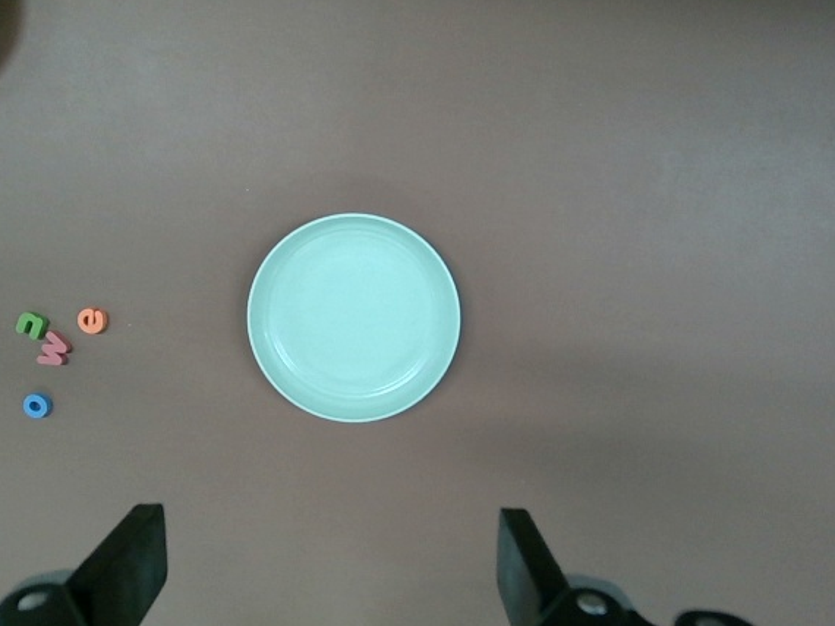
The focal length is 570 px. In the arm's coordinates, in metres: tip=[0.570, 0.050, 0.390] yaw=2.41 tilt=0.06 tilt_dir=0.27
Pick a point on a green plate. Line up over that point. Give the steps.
Green plate: at (356, 317)
Going straight down, the gripper lands at: (371, 310)
Offset right in the picture ≈ -0.015 m
Offset up in the picture ≈ -0.007 m
Picture right, in the arm's axes = (cos(yaw), sin(yaw)) = (cos(2.41), sin(2.41)) = (-0.744, 0.668)
Picture up, in the arm's axes = (-sin(yaw), cos(yaw)) = (-0.668, -0.744)
Move = offset right × picture right + offset up × picture up = -0.015 × (-0.744, 0.668) + (-0.007) × (-0.668, -0.744) = (0.016, -0.005) m
Target = tip + move = (0.570, 0.050) + (0.016, -0.005) = (0.586, 0.045) m
Distance to move = √(0.016² + (-0.005)²) = 0.017 m
Lined up before the move (within 0.02 m)? 0.017 < 0.02, so yes
